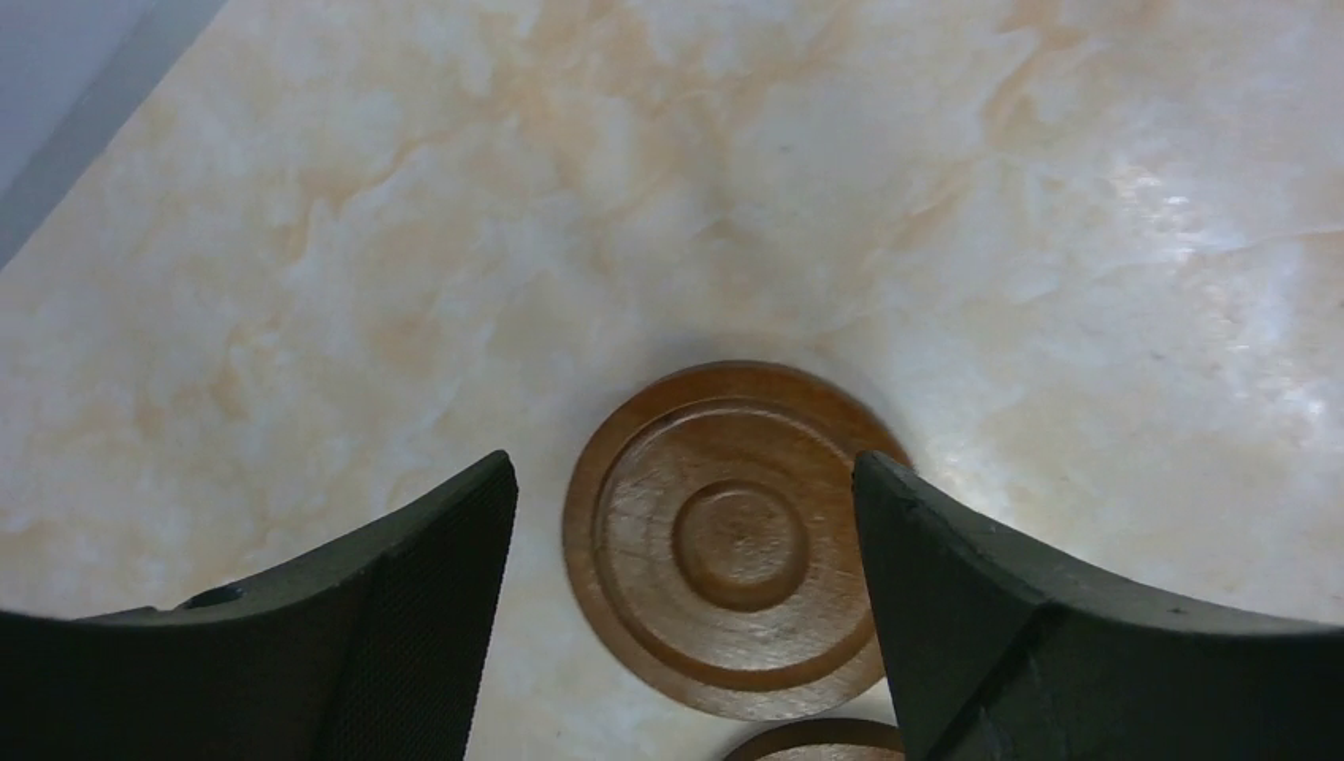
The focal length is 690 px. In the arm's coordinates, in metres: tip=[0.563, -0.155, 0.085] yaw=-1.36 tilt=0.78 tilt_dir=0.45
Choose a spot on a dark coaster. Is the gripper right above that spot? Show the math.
Dark coaster: at (712, 543)
Going straight down, the gripper lands at: (722, 429)
Gap right in the picture ~ -0.003 m
Gap up in the picture ~ -0.035 m
Picture right, in the arm's axes = (cos(yaw), sin(yaw)) = (cos(-1.36), sin(-1.36)) = (0.209, -0.978)
Picture up, in the arm's axes = (-sin(yaw), cos(yaw)) = (0.978, 0.209)
Move = gap right * picture right + gap up * picture up = -0.003 * (0.209, -0.978) + (-0.035) * (0.978, 0.209) = (-0.035, -0.004) m
New position = tip + move = (0.563, -0.155) + (-0.035, -0.004) = (0.528, -0.159) m
Distance to move = sqrt((-0.035)**2 + (-0.004)**2) = 0.035 m
Lined up (within 0.02 m)? 0.035 >= 0.02, so no
